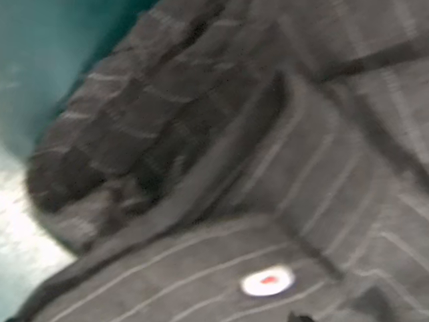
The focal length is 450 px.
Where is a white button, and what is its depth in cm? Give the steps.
Pixel: (269, 280)
Edges: (241, 291), (293, 273)
Size in the image = √((293 - 241)² + (291 - 273)²) = 55 px
Physical size ≈ 1.3 cm
Depth = focal length · physical size / size in the image = 450 · 1.3 / 55 = 10.6 cm
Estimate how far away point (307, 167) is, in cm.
10.1
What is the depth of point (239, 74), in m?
0.107
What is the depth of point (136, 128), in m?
0.111
